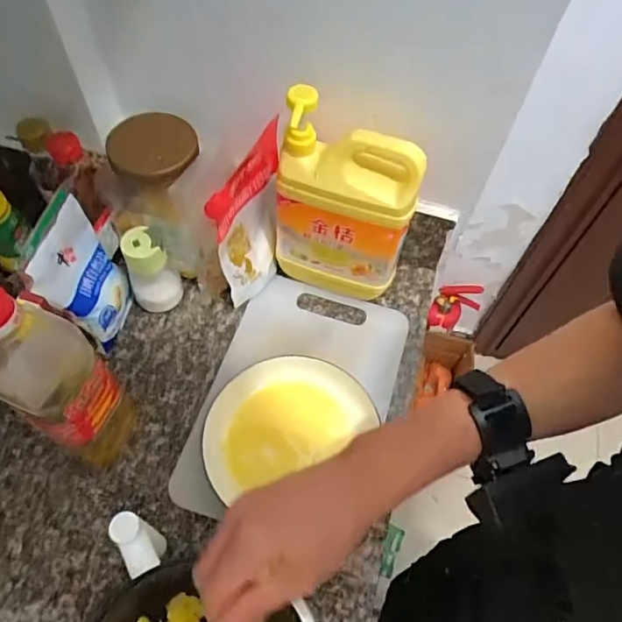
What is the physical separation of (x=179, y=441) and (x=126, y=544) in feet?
0.563

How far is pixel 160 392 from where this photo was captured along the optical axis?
59.3 centimetres

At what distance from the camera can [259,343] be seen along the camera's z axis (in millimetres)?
623

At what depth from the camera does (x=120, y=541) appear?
1.300 feet

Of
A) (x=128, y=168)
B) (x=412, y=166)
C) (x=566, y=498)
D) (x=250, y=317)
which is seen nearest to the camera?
(x=566, y=498)

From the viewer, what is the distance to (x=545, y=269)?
1210 millimetres

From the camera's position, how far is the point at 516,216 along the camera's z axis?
1.107 metres

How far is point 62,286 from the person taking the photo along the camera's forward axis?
1.795 ft

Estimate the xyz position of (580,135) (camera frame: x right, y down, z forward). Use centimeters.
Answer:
(48.3, -31.5, 93.7)

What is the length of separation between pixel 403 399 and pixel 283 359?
0.150 m

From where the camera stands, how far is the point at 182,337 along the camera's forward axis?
627mm

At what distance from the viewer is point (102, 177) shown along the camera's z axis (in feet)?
1.811

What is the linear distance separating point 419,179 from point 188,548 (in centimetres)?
42.4

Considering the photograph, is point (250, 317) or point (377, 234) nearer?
point (377, 234)

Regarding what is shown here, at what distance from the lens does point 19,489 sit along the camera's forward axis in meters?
0.532

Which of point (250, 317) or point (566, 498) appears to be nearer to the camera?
point (566, 498)

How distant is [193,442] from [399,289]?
0.321m

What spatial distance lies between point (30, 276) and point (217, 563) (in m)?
0.352

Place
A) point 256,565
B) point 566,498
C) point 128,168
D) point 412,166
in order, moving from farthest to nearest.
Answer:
point 128,168, point 412,166, point 566,498, point 256,565

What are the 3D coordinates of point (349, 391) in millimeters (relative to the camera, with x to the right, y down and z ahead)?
(42, 89, 581)

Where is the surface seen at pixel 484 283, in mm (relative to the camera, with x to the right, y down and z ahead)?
(405, -64, 1217)

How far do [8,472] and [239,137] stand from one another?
0.433m
